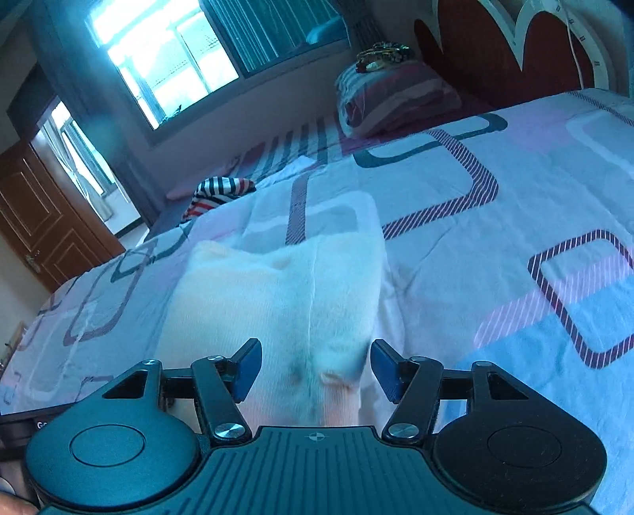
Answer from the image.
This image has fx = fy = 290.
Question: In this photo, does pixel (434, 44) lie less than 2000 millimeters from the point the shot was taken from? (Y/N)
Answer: Y.

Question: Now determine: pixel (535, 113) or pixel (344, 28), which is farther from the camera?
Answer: Pixel (344, 28).

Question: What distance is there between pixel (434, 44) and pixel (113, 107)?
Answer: Approx. 2190 millimeters.

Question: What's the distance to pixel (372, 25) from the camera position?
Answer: Approx. 1278 millimeters.

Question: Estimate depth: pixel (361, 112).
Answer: Approx. 1137 millimeters.

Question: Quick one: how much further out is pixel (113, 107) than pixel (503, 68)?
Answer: Approx. 853 millimeters.

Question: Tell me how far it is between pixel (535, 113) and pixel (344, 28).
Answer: Approx. 1777 millimeters.

